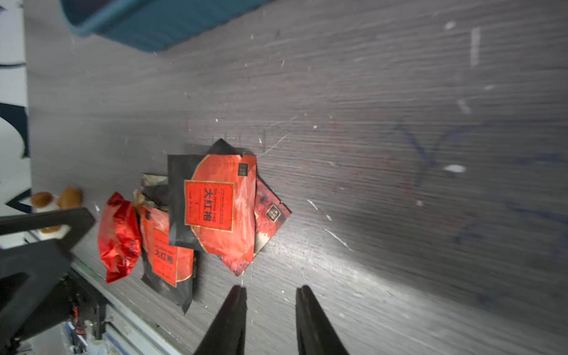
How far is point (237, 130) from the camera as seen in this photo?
174 mm

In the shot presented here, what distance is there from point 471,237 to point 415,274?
3.4 cm

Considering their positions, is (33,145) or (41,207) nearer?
(41,207)

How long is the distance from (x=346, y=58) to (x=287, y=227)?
0.115 metres

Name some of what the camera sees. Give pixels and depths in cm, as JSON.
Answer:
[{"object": "red square sachet", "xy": [273, 212], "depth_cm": 16.1}, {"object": "crumpled red sachet", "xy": [119, 238], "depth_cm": 21.5}]

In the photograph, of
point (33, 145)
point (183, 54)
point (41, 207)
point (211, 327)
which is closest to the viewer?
point (211, 327)

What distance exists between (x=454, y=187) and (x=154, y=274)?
0.274 metres

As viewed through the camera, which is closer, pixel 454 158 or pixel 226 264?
pixel 454 158

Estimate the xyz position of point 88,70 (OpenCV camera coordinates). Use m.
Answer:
(-0.284, -0.145, 0.288)

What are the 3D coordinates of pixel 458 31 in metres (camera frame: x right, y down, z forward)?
(0.087, -0.068, 0.105)

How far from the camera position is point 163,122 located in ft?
0.712

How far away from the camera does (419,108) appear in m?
0.115

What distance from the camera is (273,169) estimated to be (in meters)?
0.160

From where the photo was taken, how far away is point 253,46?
0.522 ft

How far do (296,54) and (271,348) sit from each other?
0.710ft

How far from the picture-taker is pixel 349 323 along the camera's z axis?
140 mm

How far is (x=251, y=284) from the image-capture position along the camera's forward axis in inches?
7.03

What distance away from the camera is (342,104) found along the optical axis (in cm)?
13.3
